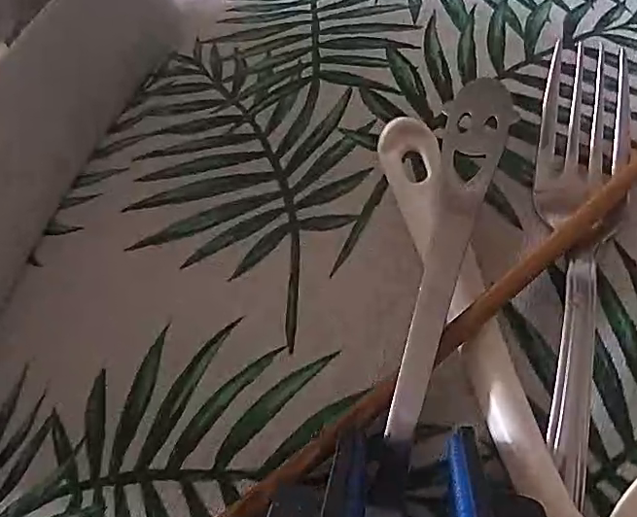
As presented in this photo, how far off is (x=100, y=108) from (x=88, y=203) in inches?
1.34

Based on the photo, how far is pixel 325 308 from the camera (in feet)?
0.49

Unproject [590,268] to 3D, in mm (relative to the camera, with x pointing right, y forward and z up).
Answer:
(67, 139, -2)

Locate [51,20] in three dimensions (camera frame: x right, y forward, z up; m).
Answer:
(-0.083, 0.159, 0.072)

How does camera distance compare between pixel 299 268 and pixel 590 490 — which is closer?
pixel 590 490

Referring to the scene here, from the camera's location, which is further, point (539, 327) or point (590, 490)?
point (539, 327)

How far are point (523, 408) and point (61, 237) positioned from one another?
14.6cm

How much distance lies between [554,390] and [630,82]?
10.5cm

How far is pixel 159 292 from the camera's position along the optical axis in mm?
162

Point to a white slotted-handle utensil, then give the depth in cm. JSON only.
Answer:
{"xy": [415, 145], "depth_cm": 15.2}

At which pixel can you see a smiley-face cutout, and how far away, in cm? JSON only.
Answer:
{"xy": [474, 136], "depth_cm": 14.8}

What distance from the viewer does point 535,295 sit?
0.454 ft

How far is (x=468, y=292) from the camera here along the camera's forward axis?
140mm

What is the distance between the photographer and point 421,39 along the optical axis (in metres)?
0.19

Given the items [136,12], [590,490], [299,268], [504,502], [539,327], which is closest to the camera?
[504,502]

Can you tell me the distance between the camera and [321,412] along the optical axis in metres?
0.14

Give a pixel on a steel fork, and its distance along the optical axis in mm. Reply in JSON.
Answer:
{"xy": [581, 189], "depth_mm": 149}

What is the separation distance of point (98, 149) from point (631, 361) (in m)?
0.18

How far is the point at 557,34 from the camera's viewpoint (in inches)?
7.09

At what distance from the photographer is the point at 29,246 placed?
180 mm

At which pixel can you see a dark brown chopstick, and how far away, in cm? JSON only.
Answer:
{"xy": [466, 323], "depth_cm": 13.5}
